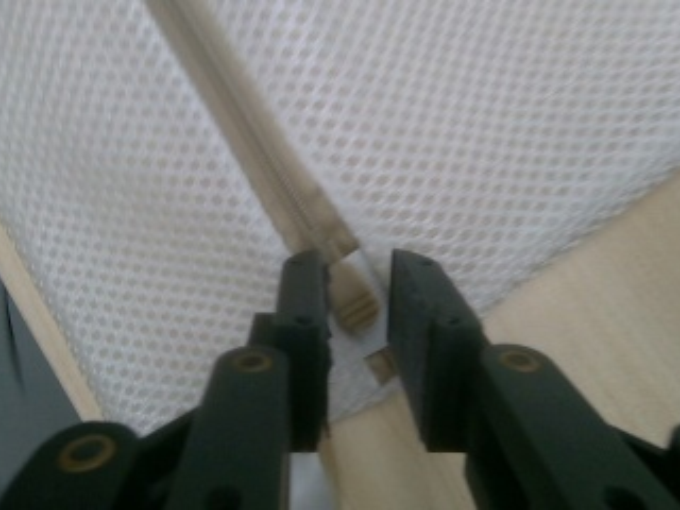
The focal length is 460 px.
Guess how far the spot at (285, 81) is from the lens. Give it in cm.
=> Maybe 12.6 centimetres.
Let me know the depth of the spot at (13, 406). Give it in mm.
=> It's roughly 181 millimetres from the lens.
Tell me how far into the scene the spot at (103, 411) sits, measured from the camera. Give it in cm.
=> Looks like 11.0 centimetres.
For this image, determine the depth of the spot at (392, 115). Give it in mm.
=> 116 millimetres.
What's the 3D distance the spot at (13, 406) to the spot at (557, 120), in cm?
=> approx 22.2 centimetres
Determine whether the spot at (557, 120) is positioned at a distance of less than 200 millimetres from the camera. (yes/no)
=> yes
